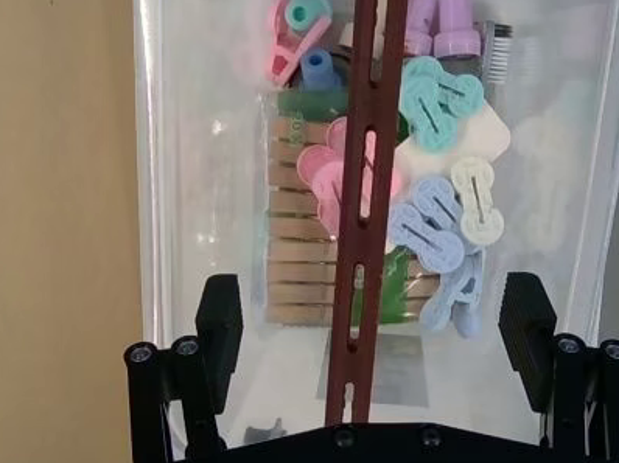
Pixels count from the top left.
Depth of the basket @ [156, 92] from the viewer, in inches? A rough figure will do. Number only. 10
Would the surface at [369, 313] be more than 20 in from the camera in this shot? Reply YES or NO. NO.
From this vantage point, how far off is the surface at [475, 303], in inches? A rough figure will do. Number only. 15
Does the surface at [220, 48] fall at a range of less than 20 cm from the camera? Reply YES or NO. NO.
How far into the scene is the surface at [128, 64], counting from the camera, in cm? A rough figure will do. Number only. 43
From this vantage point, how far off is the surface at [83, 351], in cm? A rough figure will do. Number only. 50
